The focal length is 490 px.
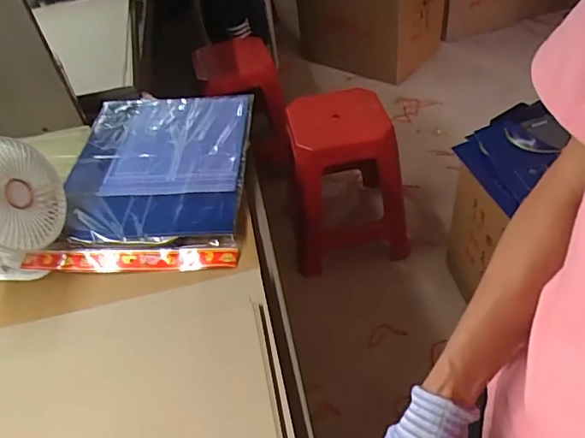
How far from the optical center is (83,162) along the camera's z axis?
0.816 m

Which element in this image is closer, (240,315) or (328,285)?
(240,315)

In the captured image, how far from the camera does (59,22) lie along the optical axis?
1.560 m

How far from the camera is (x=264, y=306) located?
1.990 ft

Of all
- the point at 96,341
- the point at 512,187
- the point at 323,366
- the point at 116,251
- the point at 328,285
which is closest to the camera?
the point at 96,341

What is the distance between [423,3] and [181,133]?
1.875 m

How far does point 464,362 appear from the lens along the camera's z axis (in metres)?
0.362

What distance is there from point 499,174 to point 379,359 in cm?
58.8

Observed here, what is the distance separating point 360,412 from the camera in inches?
50.79

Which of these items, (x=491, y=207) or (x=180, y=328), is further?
(x=491, y=207)

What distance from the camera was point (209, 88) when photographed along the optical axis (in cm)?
181.2

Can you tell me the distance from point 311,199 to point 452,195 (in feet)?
1.707

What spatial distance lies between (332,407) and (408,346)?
26.4cm

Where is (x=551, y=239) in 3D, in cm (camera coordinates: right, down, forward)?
(18.7, 1.5, 35.7)

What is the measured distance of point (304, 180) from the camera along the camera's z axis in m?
1.776

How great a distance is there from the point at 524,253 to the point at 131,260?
0.501m

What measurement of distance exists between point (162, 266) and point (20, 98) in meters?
0.422

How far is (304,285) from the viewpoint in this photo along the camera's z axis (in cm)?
150.9

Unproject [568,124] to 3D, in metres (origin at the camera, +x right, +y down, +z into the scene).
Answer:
(0.168, -0.058, 0.302)

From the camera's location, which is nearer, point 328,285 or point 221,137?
point 221,137

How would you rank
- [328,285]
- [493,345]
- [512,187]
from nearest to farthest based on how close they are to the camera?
1. [493,345]
2. [512,187]
3. [328,285]

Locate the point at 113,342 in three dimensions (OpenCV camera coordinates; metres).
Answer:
(-0.208, 0.144, 0.574)

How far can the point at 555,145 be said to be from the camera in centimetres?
109.4
